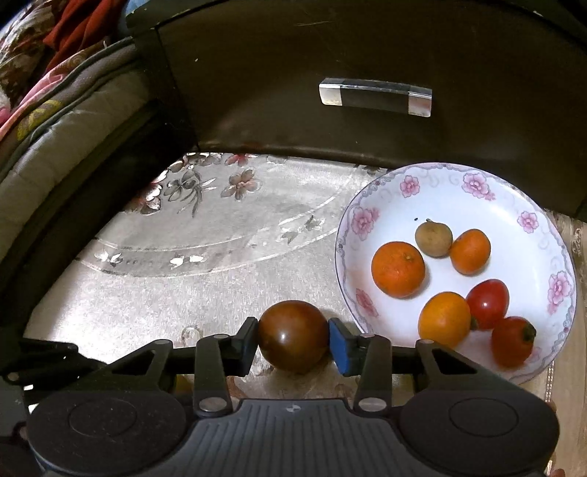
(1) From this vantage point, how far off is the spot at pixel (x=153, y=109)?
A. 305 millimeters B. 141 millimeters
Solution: A.
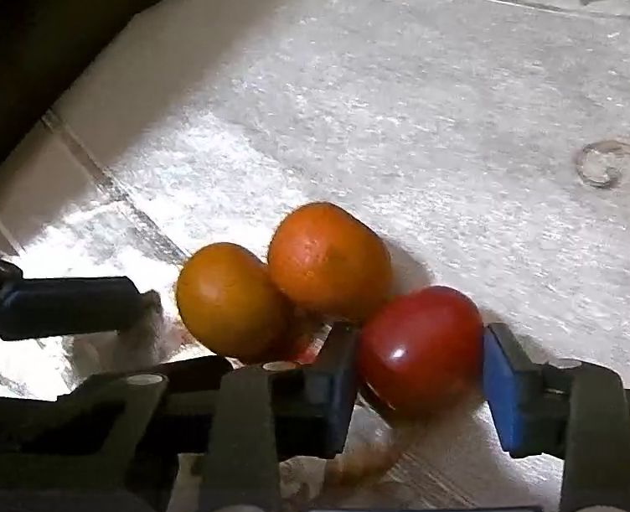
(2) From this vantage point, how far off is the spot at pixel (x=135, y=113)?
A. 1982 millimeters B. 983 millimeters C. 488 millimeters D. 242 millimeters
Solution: D.
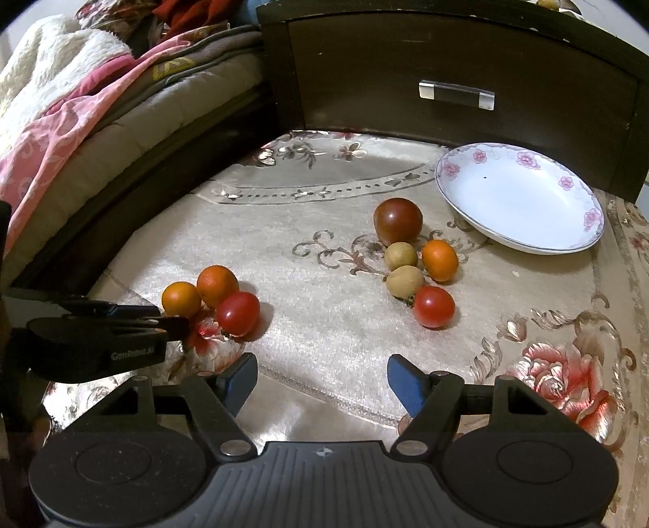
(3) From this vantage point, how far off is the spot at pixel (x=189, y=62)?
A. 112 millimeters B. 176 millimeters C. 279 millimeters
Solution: C.
